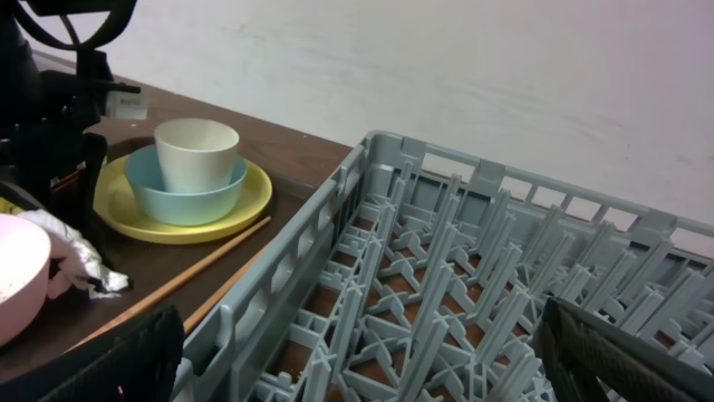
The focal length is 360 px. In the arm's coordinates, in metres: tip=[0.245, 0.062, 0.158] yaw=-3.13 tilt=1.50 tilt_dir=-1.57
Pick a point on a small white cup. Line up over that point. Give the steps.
Small white cup: pixel (196, 141)
Spot straight below the gripper: below the picture
Gap right in the picture ≈ -0.152 m
Gap up in the picture ≈ 0.284 m
Picture right, in the arm's axes = (cos(yaw), sin(yaw)) = (cos(-3.13), sin(-3.13)) = (-1.000, -0.012)
Picture up, in the arm's axes = (-sin(yaw), cos(yaw)) = (0.012, -1.000)
Move = gap right * picture right + gap up * picture up = -0.152 * (-1.000, -0.012) + 0.284 * (0.012, -1.000) = (0.155, -0.282) m
New position = tip + move = (0.245, 0.062) + (0.155, -0.282) = (0.400, -0.220) m
Length of the move = sqrt(0.155^2 + (-0.282)^2) = 0.322 m
Already lined up (within 0.02 m)? 0.322 >= 0.02, so no
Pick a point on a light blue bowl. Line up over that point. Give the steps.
Light blue bowl: pixel (184, 210)
Spot straight below the gripper: below the picture
Gap right in the picture ≈ -0.145 m
Gap up in the picture ≈ 0.231 m
Picture right, in the arm's axes = (cos(yaw), sin(yaw)) = (cos(-3.13), sin(-3.13)) = (-1.000, -0.012)
Picture up, in the arm's axes = (-sin(yaw), cos(yaw)) = (0.012, -1.000)
Move = gap right * picture right + gap up * picture up = -0.145 * (-1.000, -0.012) + 0.231 * (0.012, -1.000) = (0.148, -0.229) m
New position = tip + move = (0.245, 0.062) + (0.148, -0.229) = (0.393, -0.167) m
Length of the move = sqrt(0.148^2 + (-0.229)^2) = 0.273 m
Already lined up (within 0.02 m)? 0.273 >= 0.02, so no
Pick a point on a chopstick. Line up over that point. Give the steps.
Chopstick: pixel (174, 284)
Spot straight below the gripper: below the picture
Gap right in the picture ≈ -0.126 m
Gap up in the picture ≈ 0.160 m
Picture right, in the arm's axes = (cos(yaw), sin(yaw)) = (cos(-3.13), sin(-3.13)) = (-1.000, -0.012)
Picture up, in the arm's axes = (-sin(yaw), cos(yaw)) = (0.012, -1.000)
Move = gap right * picture right + gap up * picture up = -0.126 * (-1.000, -0.012) + 0.160 * (0.012, -1.000) = (0.128, -0.158) m
New position = tip + move = (0.245, 0.062) + (0.128, -0.158) = (0.373, -0.096) m
Length of the move = sqrt(0.128^2 + (-0.158)^2) = 0.203 m
Already lined up (within 0.02 m)? 0.203 >= 0.02, so no
